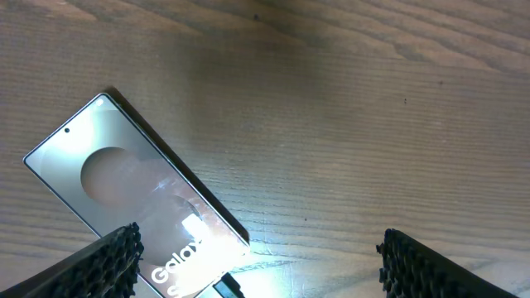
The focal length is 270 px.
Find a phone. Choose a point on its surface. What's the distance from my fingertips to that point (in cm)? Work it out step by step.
Where the fingertips would meet: at (264, 244), depth ≈ 9.5 cm
Phone: at (105, 164), depth ≈ 19.7 cm
Forward = object depth - fingertip depth = 19.7 - 9.5 = 10.2 cm
Right of the fingertips ≈ -11.8 cm
Down from the fingertips ≈ -2.3 cm
Straight-line distance = √(forward² + right² + down²) = √(10.2² + (-11.8)² + (-2.3)²) = 15.8 cm
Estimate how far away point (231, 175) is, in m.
0.219
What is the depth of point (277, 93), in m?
0.221
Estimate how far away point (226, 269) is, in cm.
21.3
